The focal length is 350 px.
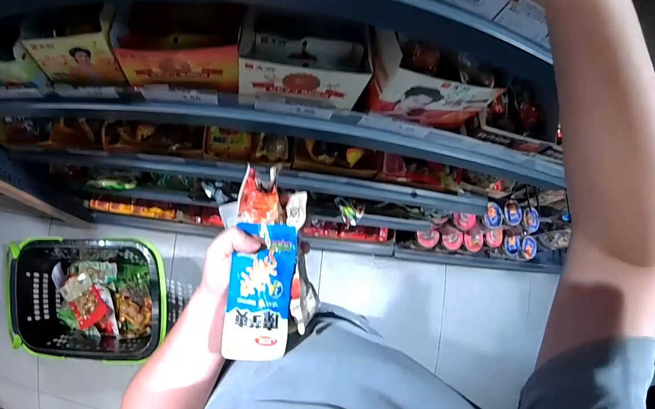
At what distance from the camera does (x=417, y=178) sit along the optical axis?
0.696 meters

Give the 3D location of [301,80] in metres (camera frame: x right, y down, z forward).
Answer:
(-0.027, -0.148, 0.404)

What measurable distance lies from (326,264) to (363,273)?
171mm

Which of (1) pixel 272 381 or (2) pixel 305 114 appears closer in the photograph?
(1) pixel 272 381

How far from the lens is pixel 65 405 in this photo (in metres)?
0.973

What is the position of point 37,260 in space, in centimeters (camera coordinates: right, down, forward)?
(-89.9, 16.8, 81.8)

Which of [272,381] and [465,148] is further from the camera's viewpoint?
[465,148]

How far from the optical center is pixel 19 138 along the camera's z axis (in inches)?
22.23

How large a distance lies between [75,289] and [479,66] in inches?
49.80

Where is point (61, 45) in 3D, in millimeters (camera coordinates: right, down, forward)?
(-306, -200, 301)

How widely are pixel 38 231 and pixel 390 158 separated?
4.603ft

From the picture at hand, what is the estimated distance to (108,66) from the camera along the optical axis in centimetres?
36.0

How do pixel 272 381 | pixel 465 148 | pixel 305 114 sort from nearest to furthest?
pixel 272 381
pixel 305 114
pixel 465 148

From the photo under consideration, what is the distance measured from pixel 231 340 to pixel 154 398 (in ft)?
0.411

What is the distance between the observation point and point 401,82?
1.257ft

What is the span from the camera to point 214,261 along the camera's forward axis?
35.6 centimetres

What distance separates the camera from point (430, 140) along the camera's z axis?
489 mm

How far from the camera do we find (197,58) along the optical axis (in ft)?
1.207

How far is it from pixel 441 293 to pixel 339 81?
4.229 ft

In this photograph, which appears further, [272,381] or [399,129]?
[399,129]

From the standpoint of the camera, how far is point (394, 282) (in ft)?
4.791

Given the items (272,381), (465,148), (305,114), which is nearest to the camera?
(272,381)

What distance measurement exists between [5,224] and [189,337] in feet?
4.251
